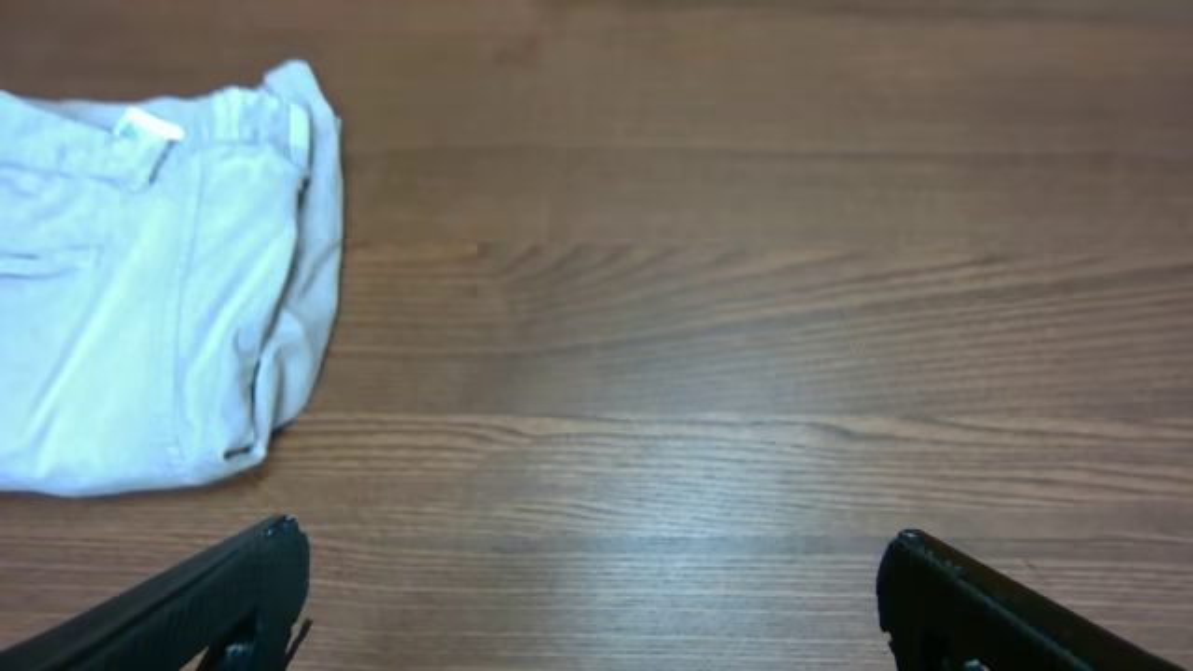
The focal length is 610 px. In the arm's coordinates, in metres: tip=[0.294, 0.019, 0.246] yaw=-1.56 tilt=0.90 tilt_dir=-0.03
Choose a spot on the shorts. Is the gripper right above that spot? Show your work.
Shorts: pixel (172, 196)
Going straight down, the gripper lands at: (574, 600)
Gap right in the image ≈ -0.246 m
Gap up in the image ≈ 0.217 m
Image right, in the arm's axes = (cos(yaw), sin(yaw)) = (cos(-1.56), sin(-1.56)) = (0.011, -1.000)
Image up, in the arm's axes = (-sin(yaw), cos(yaw)) = (1.000, 0.011)
Move = gap right · image right + gap up · image up = -0.246 · (0.011, -1.000) + 0.217 · (1.000, 0.011) = (0.214, 0.248) m
New position = tip + move = (0.294, 0.019) + (0.214, 0.248) = (0.508, 0.267) m
Distance to move = √(0.214² + 0.248²) = 0.328 m
Lined up (within 0.02 m)? 0.328 ≥ 0.02, so no
